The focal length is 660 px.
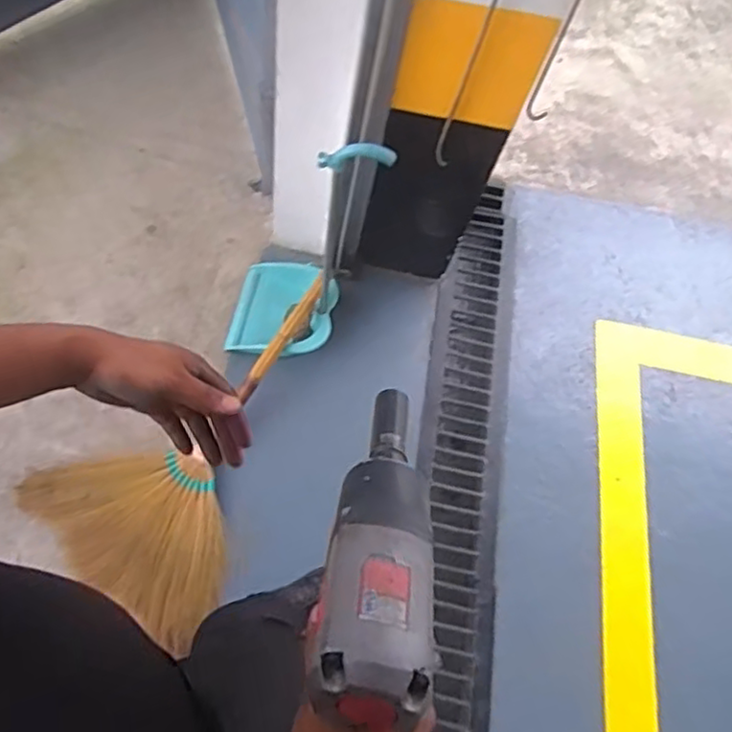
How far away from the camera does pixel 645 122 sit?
210.4cm

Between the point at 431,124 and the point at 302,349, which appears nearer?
the point at 431,124

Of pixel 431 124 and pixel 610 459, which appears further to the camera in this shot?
pixel 610 459

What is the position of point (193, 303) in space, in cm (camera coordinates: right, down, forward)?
(-45.0, -16.5, 167.2)

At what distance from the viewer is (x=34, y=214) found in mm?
1764

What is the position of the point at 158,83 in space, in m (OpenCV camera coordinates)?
(-0.659, -0.896, 1.953)

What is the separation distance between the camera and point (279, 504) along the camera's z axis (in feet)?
4.955

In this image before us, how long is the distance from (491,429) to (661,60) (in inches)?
60.60

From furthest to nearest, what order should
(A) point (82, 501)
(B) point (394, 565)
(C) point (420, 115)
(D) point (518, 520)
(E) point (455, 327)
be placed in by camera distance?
(E) point (455, 327) → (D) point (518, 520) → (A) point (82, 501) → (C) point (420, 115) → (B) point (394, 565)

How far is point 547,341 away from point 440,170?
24.38 inches

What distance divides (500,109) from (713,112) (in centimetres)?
135.9

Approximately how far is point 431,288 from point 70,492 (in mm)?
1023

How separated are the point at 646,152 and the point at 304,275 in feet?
3.868

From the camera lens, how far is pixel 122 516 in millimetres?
1444

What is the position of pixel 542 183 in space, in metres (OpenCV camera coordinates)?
(0.526, -0.552, 1.981)

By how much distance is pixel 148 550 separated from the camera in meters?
1.425

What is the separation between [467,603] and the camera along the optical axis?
151.8 centimetres

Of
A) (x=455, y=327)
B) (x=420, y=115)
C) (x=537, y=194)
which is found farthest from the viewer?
(x=537, y=194)

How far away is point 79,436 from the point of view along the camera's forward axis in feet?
4.967

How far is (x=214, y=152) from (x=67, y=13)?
924mm

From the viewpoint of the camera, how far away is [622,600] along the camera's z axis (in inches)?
61.34

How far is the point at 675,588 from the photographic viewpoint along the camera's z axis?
1641 mm

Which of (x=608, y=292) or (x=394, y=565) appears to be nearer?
(x=394, y=565)
